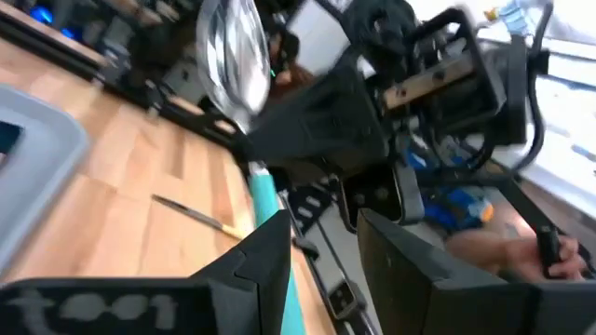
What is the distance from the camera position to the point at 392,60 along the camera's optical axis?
0.175 meters

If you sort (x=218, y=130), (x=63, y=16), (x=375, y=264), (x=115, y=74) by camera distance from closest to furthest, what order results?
1. (x=375, y=264)
2. (x=115, y=74)
3. (x=218, y=130)
4. (x=63, y=16)

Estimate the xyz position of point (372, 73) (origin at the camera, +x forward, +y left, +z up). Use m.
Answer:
(0.181, -0.044, 0.058)

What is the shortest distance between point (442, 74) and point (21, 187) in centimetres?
38.8

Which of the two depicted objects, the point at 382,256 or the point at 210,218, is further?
the point at 210,218

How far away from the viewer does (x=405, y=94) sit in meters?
0.167

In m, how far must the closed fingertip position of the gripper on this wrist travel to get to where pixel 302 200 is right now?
0.768

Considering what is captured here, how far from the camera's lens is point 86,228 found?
1.013ft

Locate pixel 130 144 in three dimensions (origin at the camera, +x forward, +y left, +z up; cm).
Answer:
(48.8, 27.5, 4.2)

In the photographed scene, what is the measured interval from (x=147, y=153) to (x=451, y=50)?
47.9 cm

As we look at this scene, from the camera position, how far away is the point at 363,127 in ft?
0.556

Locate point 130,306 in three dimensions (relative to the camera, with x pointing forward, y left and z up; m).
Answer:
(0.035, 0.020, -0.016)

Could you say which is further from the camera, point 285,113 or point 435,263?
point 285,113

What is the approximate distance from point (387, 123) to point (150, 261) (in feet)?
0.952

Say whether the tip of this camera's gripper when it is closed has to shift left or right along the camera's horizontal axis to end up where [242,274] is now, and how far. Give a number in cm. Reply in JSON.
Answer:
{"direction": "left", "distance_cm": 2.2}

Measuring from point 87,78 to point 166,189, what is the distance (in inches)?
12.32

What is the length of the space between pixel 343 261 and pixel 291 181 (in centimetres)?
268.2

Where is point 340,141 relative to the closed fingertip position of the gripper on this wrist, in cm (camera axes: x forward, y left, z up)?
(5.9, -1.3, 3.5)

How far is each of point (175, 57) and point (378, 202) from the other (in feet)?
1.701

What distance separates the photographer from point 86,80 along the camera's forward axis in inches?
22.39

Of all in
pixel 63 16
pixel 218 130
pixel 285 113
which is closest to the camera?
pixel 285 113

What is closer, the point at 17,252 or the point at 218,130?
the point at 17,252

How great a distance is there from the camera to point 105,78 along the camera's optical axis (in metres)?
0.573

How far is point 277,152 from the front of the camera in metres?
0.147

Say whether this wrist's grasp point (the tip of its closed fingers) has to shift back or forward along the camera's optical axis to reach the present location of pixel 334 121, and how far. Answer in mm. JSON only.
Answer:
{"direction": "forward", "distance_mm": 63}

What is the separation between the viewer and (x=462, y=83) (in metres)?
0.153

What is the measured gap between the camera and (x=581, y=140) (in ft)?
12.486
